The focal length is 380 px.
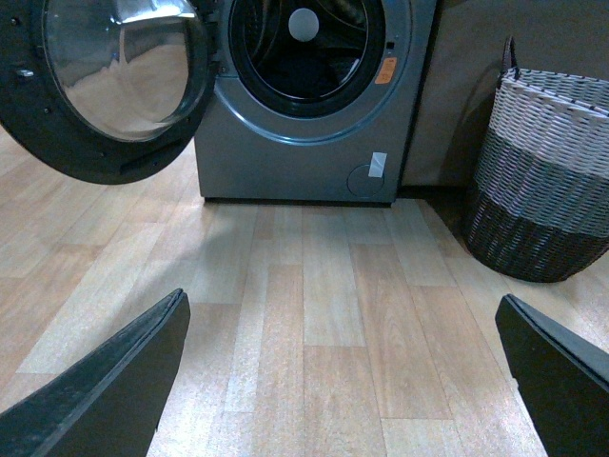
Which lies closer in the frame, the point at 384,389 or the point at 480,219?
the point at 384,389

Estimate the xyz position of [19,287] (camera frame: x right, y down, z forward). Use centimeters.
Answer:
(-63.3, 11.8, 83.7)

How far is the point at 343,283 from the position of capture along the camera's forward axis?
92.3 cm

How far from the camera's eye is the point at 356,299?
0.878 m

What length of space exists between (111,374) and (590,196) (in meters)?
0.966

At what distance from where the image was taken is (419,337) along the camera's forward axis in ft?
2.598

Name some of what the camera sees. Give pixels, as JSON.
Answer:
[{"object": "open door", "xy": [106, 95]}, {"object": "machine", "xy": [286, 153]}]

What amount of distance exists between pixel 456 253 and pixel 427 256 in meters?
0.088

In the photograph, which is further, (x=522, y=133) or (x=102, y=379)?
(x=522, y=133)

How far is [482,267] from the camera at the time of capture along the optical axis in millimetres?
1011

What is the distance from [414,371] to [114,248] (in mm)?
775

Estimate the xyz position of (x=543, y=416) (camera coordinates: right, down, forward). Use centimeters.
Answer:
(5.4, 4.1, 8.5)

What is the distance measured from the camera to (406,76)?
95.3 cm

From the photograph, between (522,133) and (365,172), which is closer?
(522,133)

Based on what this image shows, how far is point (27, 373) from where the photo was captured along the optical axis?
66.0 cm

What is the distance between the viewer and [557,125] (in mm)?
769

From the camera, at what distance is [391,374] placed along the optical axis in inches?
27.89

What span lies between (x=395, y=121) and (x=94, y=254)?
85.6 cm
